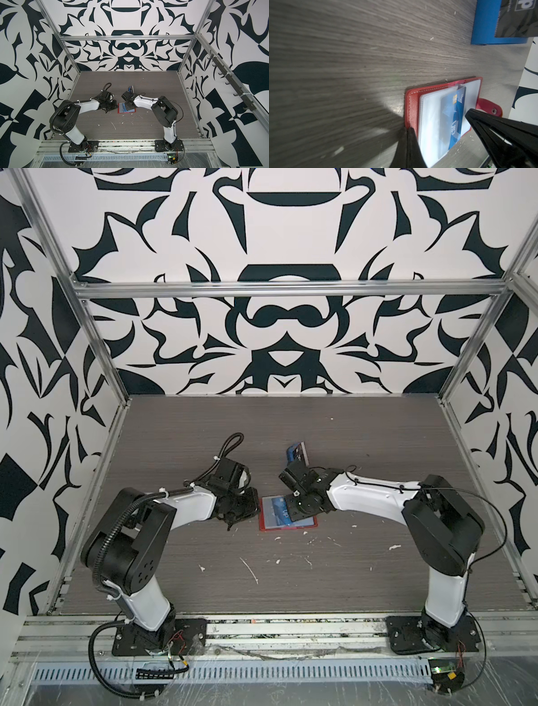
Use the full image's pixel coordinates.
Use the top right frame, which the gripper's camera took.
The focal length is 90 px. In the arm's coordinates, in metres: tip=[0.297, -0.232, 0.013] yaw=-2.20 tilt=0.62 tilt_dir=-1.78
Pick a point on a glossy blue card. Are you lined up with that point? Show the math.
Glossy blue card: pixel (456, 116)
Going straight down, the gripper lands at: (403, 133)
Offset right in the image: about 0.076 m
Offset up in the image: about -0.001 m
Image right, in the arm's axes = (cos(yaw), sin(yaw)) = (cos(-2.20), sin(-2.20)) = (-0.589, -0.808)
Image up, in the arm's axes = (-sin(yaw), cos(yaw)) = (0.808, -0.589)
Move = offset right * image right + offset up * image up = 0.076 * (-0.589, -0.808) + (-0.001) * (0.808, -0.589) = (-0.046, -0.061) m
Target = tip + move = (0.297, -0.232) + (-0.046, -0.061) = (0.251, -0.293) m
Length of the move = sqrt((-0.046)^2 + (-0.061)^2) = 0.076 m
Lined up (within 0.02 m)? 0.076 >= 0.02, so no
